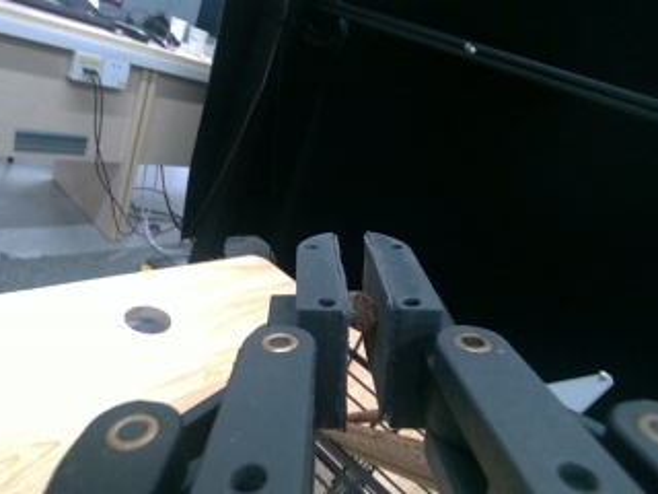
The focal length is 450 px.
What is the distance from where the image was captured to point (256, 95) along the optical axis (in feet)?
4.733

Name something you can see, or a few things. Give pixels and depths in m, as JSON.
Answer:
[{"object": "wall socket", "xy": [97, 68], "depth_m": 1.332}]

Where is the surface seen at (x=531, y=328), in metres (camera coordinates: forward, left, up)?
(1.158, -0.512, -0.206)

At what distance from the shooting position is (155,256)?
1.716 meters

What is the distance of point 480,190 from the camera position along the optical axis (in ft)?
3.999

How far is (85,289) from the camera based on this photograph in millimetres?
473

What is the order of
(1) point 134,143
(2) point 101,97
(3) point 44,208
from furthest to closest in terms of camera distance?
1. (3) point 44,208
2. (1) point 134,143
3. (2) point 101,97

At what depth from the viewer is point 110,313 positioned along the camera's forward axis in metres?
0.453

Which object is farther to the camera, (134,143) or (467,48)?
(134,143)

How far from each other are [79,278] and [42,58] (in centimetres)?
66.8

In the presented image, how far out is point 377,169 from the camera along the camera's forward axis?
1425mm

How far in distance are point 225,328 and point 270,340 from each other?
1.497ft

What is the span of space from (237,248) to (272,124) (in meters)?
0.510

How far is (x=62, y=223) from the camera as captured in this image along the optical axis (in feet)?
5.513

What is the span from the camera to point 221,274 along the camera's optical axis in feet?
1.995

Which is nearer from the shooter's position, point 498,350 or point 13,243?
point 498,350

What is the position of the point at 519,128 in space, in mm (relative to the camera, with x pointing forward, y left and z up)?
(1143, -475, 297)
